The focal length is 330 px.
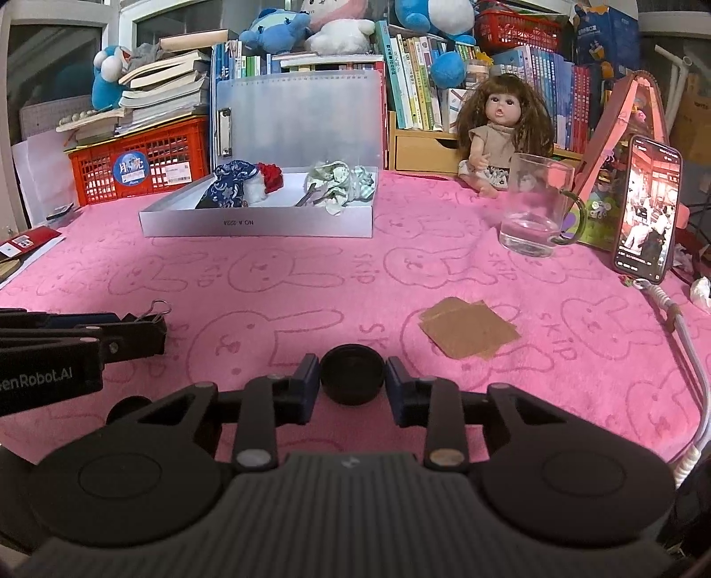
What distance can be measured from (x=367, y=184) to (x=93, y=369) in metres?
0.401

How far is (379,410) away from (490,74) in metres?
0.687

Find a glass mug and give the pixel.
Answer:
(535,207)

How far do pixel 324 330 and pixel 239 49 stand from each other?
1.952 ft

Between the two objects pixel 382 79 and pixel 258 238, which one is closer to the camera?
pixel 258 238

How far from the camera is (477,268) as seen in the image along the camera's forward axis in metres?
0.291

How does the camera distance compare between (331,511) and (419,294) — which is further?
(419,294)

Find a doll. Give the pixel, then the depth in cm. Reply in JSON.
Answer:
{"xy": [502, 134], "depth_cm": 51.1}

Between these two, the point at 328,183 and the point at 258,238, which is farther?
the point at 328,183

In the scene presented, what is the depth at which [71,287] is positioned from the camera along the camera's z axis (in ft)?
0.871

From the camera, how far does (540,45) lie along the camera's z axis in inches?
20.66

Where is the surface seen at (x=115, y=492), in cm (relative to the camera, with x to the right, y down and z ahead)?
(-4.1, 3.6, 3.7)

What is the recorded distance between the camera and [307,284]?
0.267m

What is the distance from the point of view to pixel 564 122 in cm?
59.6

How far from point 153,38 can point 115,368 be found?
1025 millimetres

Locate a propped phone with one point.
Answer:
(646, 209)

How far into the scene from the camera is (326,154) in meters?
0.600

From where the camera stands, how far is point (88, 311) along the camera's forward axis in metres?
0.231

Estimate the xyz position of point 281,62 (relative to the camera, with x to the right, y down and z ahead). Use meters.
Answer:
(-0.139, -0.436, 0.537)

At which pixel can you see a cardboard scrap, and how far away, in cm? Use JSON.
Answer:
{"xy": [466, 327], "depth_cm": 22.0}

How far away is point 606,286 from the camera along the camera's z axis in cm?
26.4
